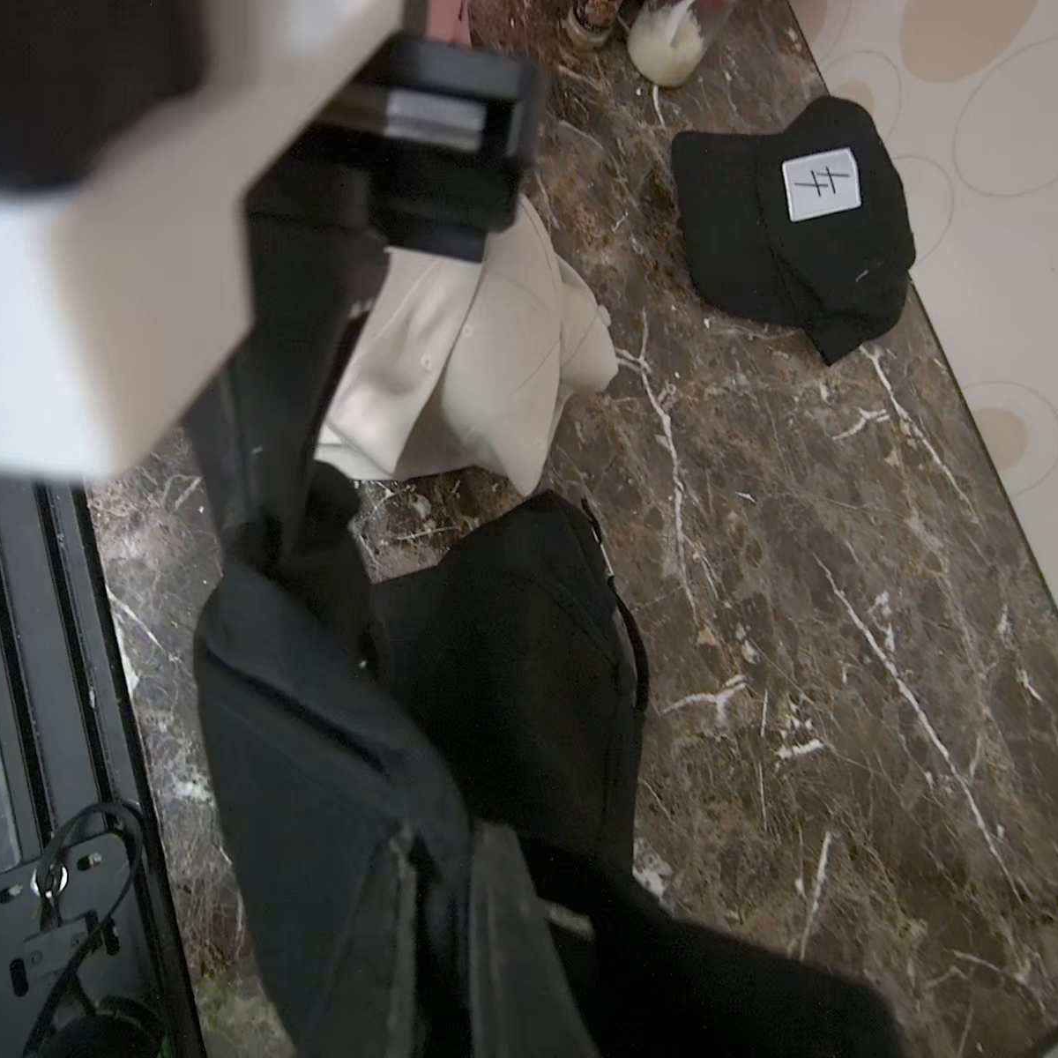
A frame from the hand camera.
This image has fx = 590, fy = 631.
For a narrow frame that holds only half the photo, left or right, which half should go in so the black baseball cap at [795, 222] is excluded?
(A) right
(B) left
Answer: B
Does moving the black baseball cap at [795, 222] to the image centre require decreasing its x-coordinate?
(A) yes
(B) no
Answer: A
